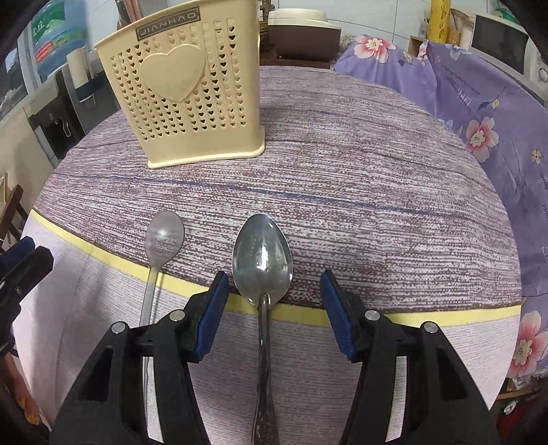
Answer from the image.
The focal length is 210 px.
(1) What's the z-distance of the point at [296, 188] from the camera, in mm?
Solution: about 174 mm
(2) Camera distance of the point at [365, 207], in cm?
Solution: about 15.9 cm
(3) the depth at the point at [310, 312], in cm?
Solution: about 11.5 cm
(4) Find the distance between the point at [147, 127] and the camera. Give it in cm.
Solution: about 16.2 cm
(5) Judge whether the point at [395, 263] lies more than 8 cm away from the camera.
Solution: yes
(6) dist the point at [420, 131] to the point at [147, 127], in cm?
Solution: about 34.9 cm
